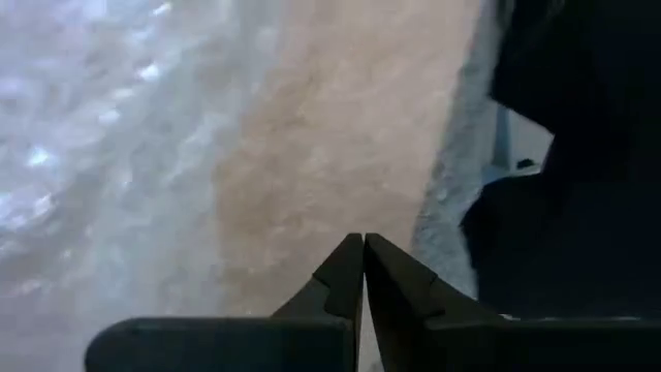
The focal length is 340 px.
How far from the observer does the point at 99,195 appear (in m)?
0.12

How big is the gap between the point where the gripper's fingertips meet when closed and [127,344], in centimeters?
8.1

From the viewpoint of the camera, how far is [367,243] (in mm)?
97

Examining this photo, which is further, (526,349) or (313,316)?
(313,316)

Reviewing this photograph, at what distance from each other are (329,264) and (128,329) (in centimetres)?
5.0

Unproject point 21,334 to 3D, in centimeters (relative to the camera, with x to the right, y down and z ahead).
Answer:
(-10.9, 5.1, 11.6)

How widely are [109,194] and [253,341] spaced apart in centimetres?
11.6

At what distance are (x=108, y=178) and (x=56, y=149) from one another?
0.060ft

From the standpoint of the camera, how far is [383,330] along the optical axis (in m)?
0.08

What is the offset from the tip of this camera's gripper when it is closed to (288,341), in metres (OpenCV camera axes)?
(-0.015, -0.003, -0.075)

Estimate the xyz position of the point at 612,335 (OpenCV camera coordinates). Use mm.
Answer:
(29, 15, 35)

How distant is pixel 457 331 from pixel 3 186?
0.14m

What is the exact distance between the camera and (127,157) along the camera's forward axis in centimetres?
12.5

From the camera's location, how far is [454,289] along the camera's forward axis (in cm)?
6.8

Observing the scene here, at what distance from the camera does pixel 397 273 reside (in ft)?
0.25

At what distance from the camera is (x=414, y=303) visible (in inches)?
2.47

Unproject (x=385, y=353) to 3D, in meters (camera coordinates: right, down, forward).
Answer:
(0.013, 0.040, 0.081)

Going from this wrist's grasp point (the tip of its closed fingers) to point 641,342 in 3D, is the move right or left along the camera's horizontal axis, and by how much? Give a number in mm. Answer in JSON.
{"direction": "right", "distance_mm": 22}

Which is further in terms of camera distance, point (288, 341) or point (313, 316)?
point (313, 316)

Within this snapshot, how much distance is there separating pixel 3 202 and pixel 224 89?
3.27 inches

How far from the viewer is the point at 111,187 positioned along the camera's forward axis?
12.3 centimetres

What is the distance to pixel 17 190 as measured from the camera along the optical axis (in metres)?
0.11
